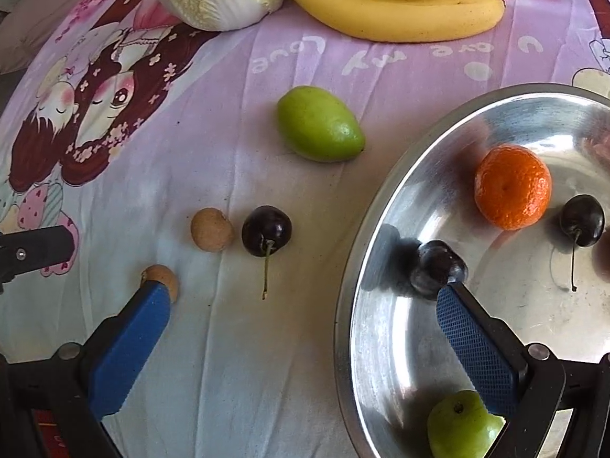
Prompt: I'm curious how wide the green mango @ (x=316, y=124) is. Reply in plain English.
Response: From the image, the width of the green mango @ (x=316, y=124) is estimated at 5.0 cm.

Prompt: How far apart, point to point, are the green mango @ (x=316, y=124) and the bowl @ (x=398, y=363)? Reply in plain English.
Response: Between the green mango @ (x=316, y=124) and the bowl @ (x=398, y=363), the distance is 12.8 cm.

